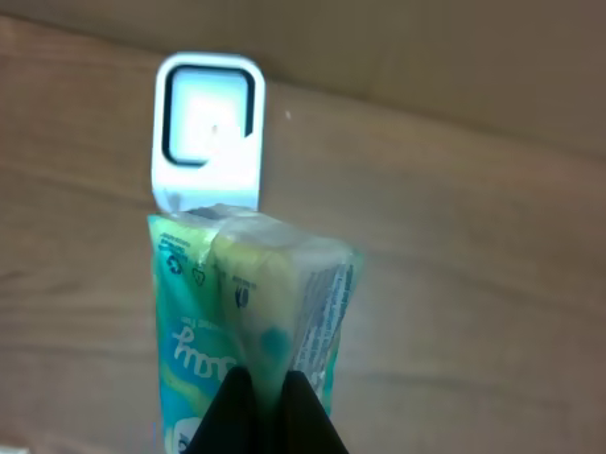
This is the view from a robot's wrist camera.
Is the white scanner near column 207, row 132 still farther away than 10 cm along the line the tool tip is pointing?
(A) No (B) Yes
(B)
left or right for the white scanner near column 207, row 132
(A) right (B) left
(B)
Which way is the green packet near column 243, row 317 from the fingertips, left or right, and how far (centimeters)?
left by 0.7 cm
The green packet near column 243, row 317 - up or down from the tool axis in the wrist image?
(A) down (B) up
(B)
